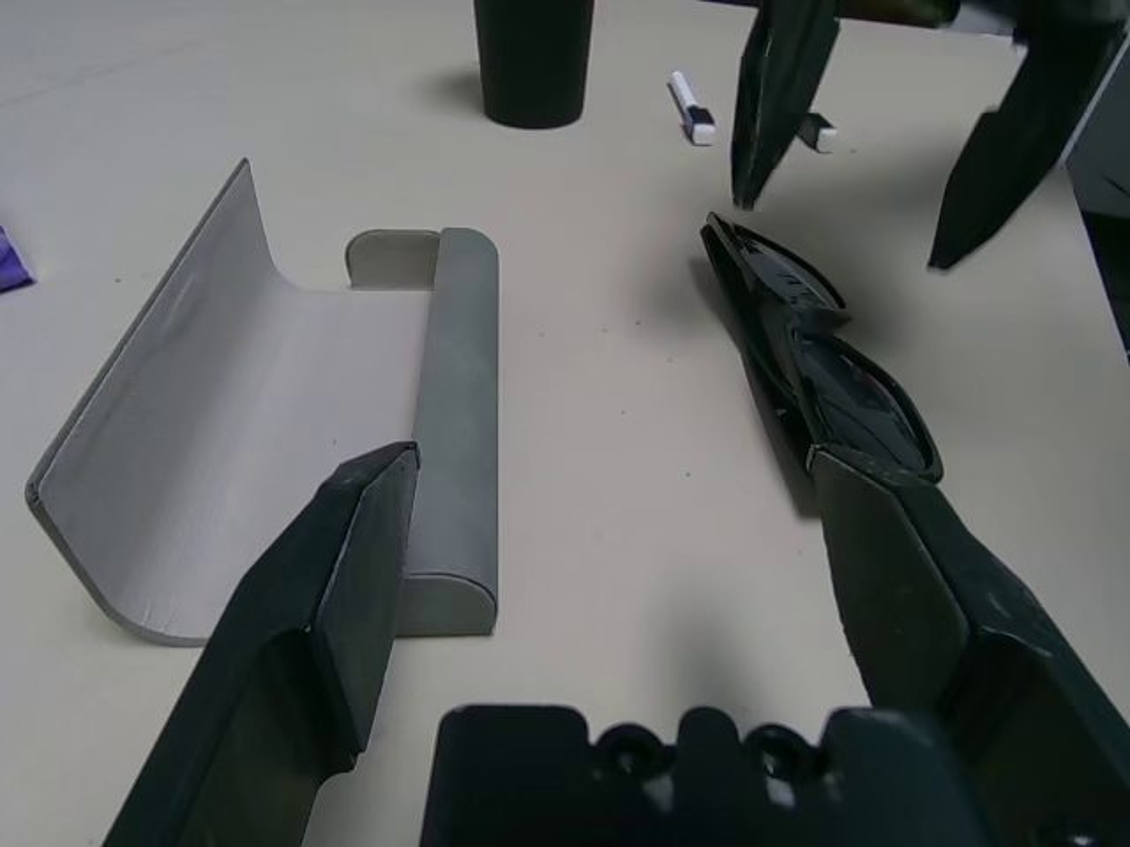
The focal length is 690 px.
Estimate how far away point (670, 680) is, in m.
0.15
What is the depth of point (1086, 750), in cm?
6.5
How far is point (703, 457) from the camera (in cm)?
20.7
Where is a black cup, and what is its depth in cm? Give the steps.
Pixel: (532, 39)
Edge pixels: (481, 64), (587, 64)
Size in pixels = 587 - 481 = 106 px
Real size ≈ 6.0 cm
Distance = focal length × real size / size in pixels = 690 × 6.0 / 106 = 39.1 cm
